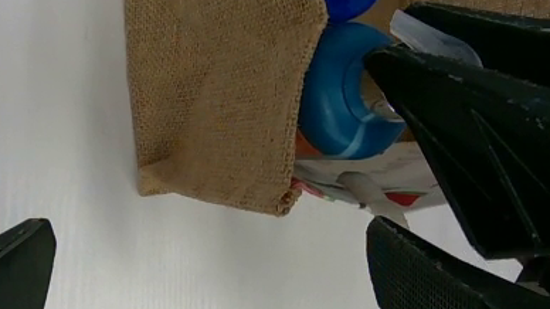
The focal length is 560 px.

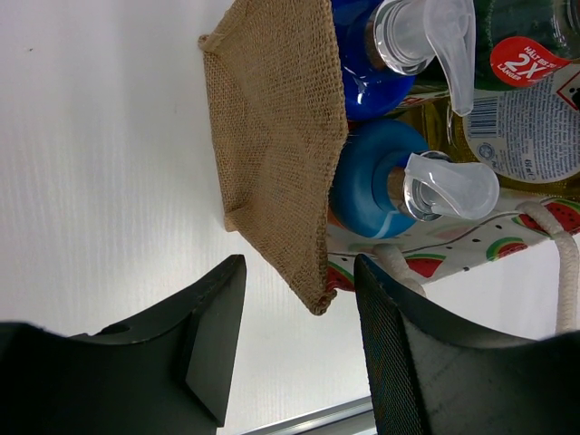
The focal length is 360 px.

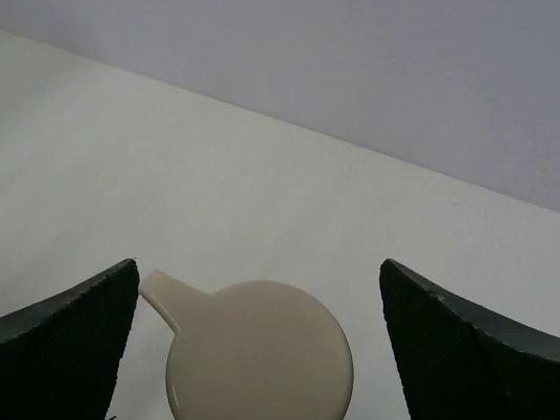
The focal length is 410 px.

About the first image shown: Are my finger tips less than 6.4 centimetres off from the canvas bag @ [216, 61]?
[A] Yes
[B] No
[B]

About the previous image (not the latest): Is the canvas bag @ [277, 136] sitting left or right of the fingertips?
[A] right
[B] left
[B]

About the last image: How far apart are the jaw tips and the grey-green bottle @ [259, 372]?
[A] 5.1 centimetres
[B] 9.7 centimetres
[A]

